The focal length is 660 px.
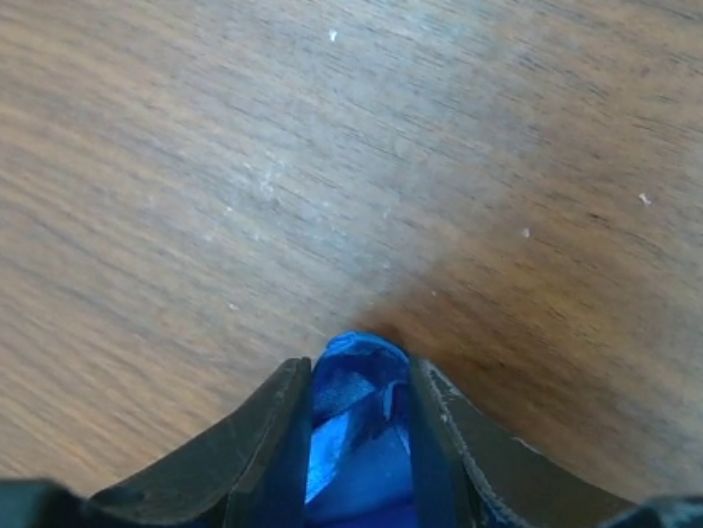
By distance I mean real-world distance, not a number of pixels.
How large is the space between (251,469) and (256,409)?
2.5 centimetres

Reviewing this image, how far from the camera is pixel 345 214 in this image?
0.497 feet

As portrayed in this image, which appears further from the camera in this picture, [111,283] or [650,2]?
[111,283]

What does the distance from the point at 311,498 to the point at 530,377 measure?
62 millimetres

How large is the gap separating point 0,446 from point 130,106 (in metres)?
0.132

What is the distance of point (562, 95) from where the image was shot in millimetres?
128

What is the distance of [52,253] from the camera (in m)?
0.189

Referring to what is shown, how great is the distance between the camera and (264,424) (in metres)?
0.102

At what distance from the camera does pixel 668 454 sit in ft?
0.453

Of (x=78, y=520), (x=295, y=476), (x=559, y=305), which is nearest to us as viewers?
(x=78, y=520)

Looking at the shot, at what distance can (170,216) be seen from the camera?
170 millimetres

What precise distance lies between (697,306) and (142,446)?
0.509 ft

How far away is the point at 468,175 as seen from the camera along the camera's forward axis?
0.456 ft

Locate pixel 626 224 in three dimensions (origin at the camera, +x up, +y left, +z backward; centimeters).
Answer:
(0.8, -5.4, -12.9)

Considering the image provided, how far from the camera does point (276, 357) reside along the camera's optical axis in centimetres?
17.0

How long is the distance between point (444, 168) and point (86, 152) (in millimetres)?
96

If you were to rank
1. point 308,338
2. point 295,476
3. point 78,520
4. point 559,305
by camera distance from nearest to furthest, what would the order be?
1. point 78,520
2. point 295,476
3. point 559,305
4. point 308,338

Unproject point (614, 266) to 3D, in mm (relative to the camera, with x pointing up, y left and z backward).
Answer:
(-1, -53, -132)

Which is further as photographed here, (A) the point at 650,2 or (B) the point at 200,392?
(B) the point at 200,392

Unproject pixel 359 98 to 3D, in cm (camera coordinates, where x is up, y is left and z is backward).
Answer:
(3.5, -0.2, -14.3)

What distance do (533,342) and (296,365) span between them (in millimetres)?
52

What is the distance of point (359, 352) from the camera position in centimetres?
15.4

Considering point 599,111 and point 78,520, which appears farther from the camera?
point 599,111
